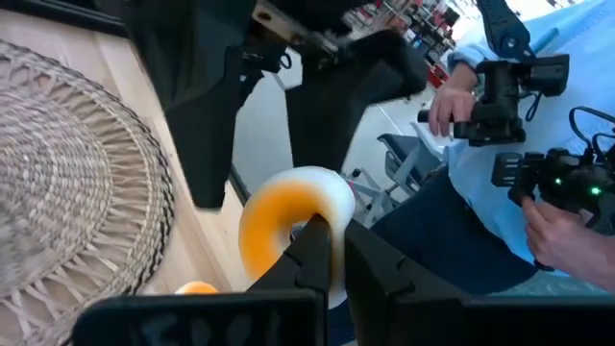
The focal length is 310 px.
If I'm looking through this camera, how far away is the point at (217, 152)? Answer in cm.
That's 10.6 cm.
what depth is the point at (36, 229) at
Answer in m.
That's 0.261 m.
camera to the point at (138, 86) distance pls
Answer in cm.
Roughly 44.5 cm.
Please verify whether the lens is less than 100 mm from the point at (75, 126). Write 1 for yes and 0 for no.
0
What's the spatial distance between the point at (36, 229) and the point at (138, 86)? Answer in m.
Best guess: 0.254 m.
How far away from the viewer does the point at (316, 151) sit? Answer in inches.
I'd estimate 6.1 in.
